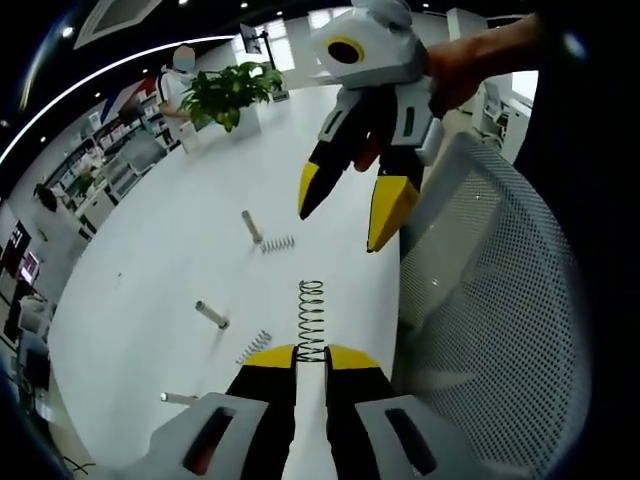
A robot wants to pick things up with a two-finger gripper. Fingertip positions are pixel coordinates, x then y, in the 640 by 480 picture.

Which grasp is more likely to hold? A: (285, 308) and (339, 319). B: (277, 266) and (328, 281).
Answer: A

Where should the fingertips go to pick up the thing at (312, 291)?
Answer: [[291, 311], [333, 309]]

